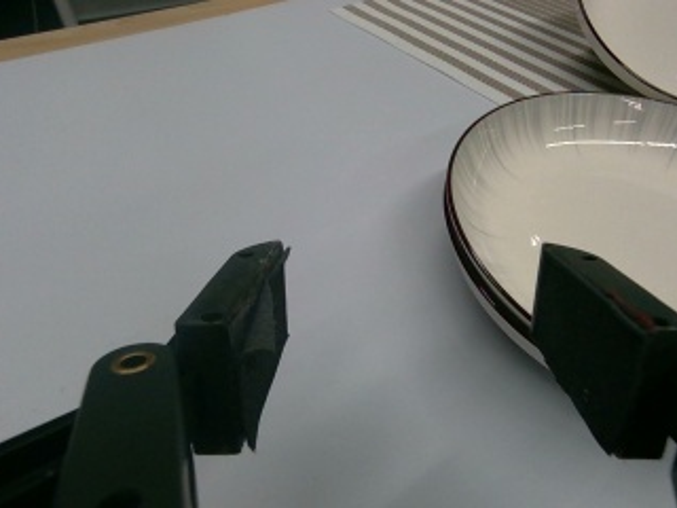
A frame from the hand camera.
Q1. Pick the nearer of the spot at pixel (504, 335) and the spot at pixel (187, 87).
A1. Pretty sure it's the spot at pixel (504, 335).

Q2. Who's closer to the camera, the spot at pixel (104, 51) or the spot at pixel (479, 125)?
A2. The spot at pixel (479, 125).

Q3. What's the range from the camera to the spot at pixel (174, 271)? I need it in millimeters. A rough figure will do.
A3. 206 mm, roughly.

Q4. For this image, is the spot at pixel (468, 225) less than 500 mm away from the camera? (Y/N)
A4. Y.

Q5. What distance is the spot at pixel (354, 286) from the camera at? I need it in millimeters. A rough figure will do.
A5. It's roughly 202 mm from the lens.

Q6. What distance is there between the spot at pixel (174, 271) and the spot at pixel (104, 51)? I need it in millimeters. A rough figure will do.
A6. approx 239 mm

